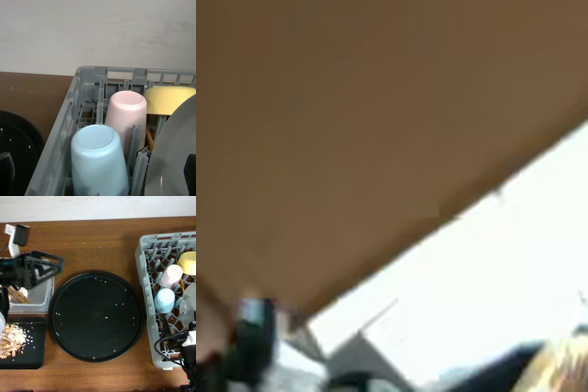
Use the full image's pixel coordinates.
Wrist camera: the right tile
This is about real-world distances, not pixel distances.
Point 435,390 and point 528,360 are 1.3 feet apart.
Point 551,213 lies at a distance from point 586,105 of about 6.3 feet.
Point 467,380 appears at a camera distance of 10.0 feet.
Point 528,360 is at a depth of 9.5 feet.
